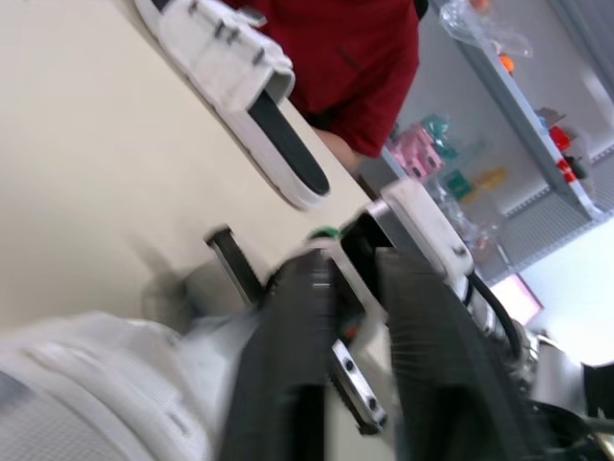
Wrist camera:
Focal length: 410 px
Along the camera's viewing axis, the spot at [371, 55] is 0.82 metres out.
The spot at [184, 101] sits 0.35 metres from the camera.
From the spot at [371, 55] to the spot at [184, 101] it is 0.58 metres.
Between the spot at [285, 165] and the spot at [127, 331], the one lying at greater depth is the spot at [285, 165].
